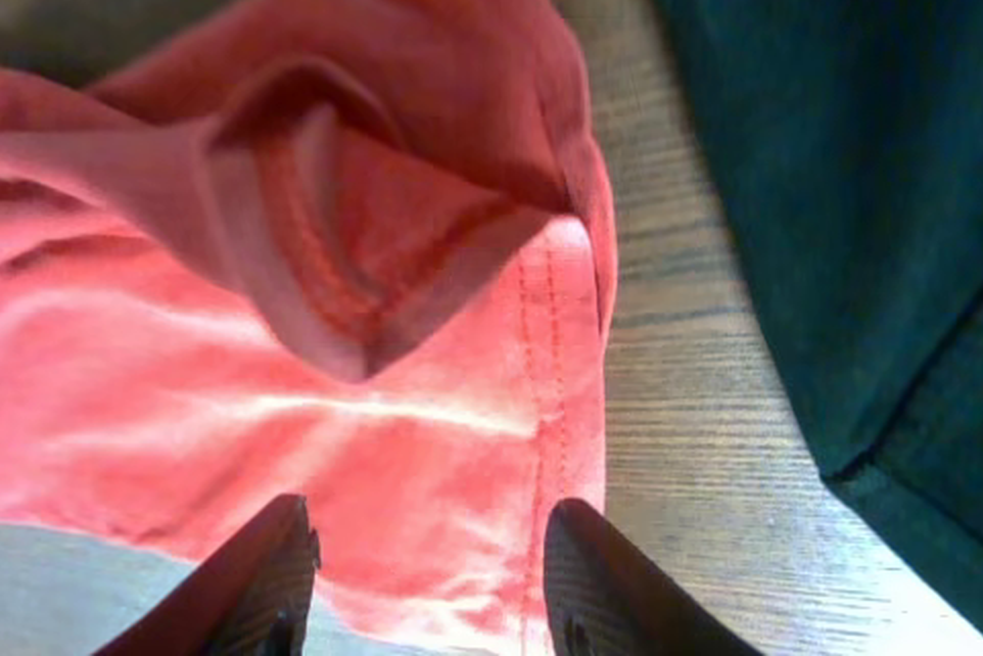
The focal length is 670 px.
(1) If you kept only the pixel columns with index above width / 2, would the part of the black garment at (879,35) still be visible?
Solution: Yes.
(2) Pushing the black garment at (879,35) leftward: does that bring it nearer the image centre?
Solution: Yes.
